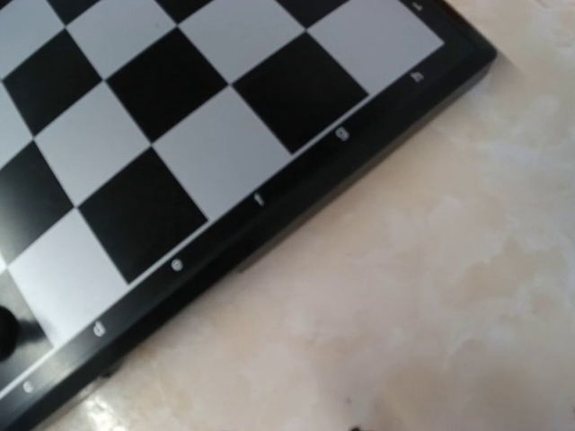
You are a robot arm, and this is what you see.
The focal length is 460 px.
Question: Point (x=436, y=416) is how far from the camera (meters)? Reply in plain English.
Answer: From the viewpoint of this photo, point (x=436, y=416) is 0.135 m away.

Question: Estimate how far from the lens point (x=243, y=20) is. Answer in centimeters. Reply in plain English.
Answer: Point (x=243, y=20) sits 14.8 cm from the camera.

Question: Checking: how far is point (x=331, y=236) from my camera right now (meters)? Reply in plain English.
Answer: Point (x=331, y=236) sits 0.149 m from the camera.

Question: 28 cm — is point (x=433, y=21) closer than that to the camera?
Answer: Yes.

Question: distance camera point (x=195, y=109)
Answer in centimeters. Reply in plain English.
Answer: Point (x=195, y=109) appears at a camera distance of 14.3 cm.

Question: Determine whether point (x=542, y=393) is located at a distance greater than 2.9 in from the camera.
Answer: Yes.

